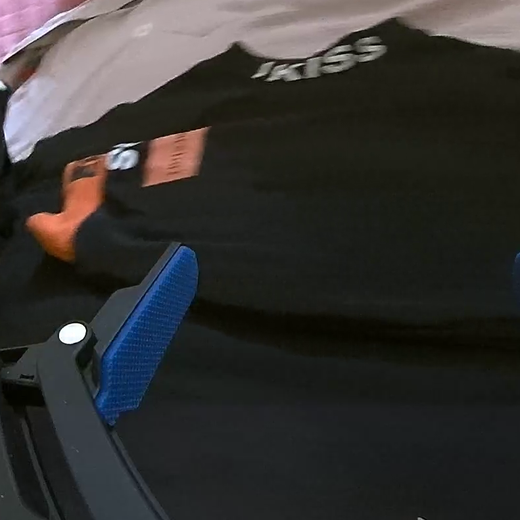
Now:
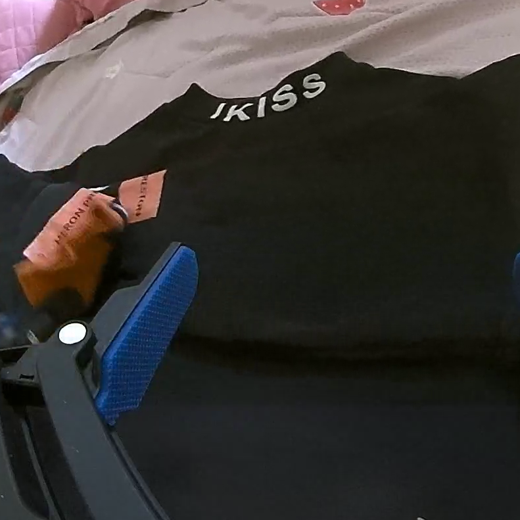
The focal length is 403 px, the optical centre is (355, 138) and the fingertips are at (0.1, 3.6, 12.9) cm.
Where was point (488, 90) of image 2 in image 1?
out of view
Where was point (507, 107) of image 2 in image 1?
out of view
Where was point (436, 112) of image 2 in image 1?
[496, 84]
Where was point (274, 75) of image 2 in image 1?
[324, 37]
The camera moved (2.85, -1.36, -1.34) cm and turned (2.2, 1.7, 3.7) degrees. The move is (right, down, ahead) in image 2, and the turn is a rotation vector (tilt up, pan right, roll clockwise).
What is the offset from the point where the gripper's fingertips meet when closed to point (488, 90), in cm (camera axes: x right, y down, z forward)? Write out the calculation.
Same point in image 1: out of view, so can't triangulate
Estimated depth ≈ 21.9 cm
Right of the camera ≈ 7.5 cm
Down from the camera ≈ -2.7 cm
Offset = (right, down, depth) − fingertips = (7.5, -2.7, 21.9) − (0.1, 3.6, 12.9) = (7.4, -6.3, 9.0) cm
Is that point where the fingertips would close? no
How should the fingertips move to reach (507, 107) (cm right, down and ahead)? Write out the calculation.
Same point in image 1: out of view, so can't triangulate
Estimated depth ≈ 20.8 cm
Right of the camera ≈ 8.3 cm
Down from the camera ≈ -1.7 cm
Offset = (right, down, depth) − fingertips = (8.3, -1.7, 20.8) − (0.1, 3.6, 12.9) = (8.2, -5.3, 7.9) cm
Is that point where the fingertips would close? no
